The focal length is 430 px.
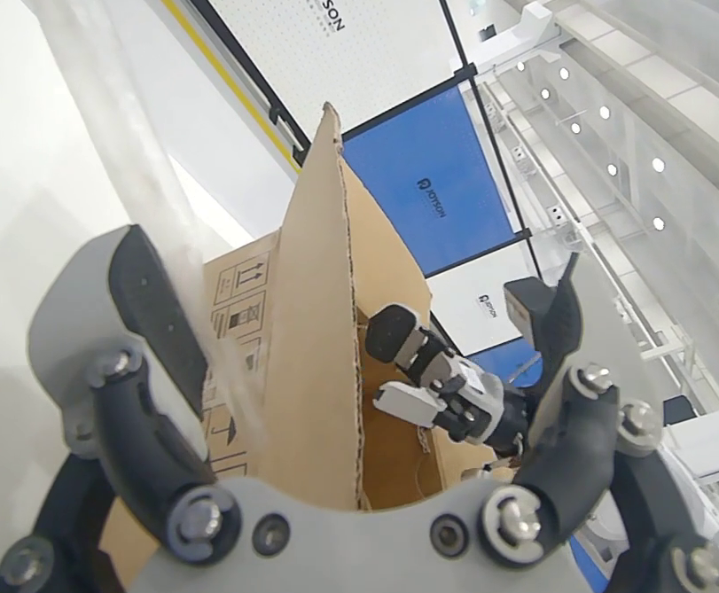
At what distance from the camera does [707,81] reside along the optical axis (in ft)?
20.563

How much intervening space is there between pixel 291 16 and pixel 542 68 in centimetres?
941.8

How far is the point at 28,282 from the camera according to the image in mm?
304

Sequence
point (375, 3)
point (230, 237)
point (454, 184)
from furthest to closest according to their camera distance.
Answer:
point (454, 184)
point (375, 3)
point (230, 237)

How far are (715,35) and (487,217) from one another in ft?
21.184

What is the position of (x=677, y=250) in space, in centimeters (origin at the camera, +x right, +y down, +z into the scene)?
(617.5, -86.5, 795.9)

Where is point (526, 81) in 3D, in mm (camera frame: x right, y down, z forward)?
(3964, -5085, 9371)

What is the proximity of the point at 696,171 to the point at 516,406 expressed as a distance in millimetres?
8721

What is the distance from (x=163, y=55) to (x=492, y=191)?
2.143 m

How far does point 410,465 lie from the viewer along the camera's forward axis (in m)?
0.523

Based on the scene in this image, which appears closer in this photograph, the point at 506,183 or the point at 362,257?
the point at 362,257

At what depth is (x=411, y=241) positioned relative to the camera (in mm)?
3173

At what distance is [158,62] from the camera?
61.94 inches

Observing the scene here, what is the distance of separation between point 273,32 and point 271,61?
0.493 ft

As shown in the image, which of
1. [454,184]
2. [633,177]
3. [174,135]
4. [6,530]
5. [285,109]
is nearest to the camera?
[6,530]

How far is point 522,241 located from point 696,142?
612.3 cm

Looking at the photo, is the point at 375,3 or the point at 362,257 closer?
the point at 362,257

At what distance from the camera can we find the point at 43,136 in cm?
34.3

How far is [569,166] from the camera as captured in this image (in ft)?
29.751

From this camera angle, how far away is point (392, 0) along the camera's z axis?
1.854 meters

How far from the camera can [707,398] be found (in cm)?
712.7

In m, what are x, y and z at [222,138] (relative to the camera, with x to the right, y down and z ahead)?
(-0.624, -0.719, 1.855)

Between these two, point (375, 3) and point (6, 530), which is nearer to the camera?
point (6, 530)
